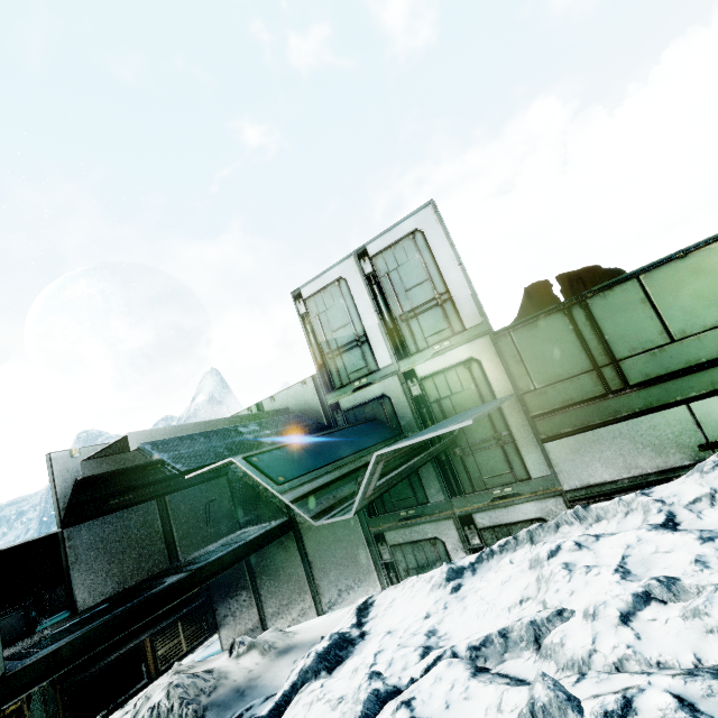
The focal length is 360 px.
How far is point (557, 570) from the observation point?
379 cm

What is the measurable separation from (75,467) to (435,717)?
22.9 feet

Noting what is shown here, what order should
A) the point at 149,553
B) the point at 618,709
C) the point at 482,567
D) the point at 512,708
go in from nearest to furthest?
the point at 618,709 → the point at 512,708 → the point at 482,567 → the point at 149,553

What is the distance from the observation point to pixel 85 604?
597 centimetres

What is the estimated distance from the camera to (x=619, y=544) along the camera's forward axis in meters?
3.75

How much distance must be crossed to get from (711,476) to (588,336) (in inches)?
83.0

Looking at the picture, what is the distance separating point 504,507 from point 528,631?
2.67 meters

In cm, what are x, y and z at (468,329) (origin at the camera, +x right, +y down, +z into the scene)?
(188, -51, 616)

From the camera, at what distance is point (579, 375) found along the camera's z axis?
205 inches

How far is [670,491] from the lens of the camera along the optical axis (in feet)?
14.2

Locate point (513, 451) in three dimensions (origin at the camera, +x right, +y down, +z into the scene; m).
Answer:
(2.50, 1.50, 5.81)

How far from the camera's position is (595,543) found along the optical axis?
4.02 meters

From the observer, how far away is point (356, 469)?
4.78 meters

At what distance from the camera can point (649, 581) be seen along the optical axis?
9.61 ft

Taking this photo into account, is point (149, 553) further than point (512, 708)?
Yes

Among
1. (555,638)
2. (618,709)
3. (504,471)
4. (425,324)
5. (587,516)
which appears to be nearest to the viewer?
(618,709)

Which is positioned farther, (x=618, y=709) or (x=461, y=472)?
(x=461, y=472)

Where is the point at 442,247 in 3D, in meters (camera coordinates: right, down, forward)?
(1.49, -1.99, 6.40)

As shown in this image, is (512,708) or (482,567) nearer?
(512,708)

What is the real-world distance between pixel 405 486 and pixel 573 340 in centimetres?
379

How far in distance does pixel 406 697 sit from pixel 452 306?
5.17 metres

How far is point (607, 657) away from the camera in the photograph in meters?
2.61

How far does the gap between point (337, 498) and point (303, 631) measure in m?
4.75
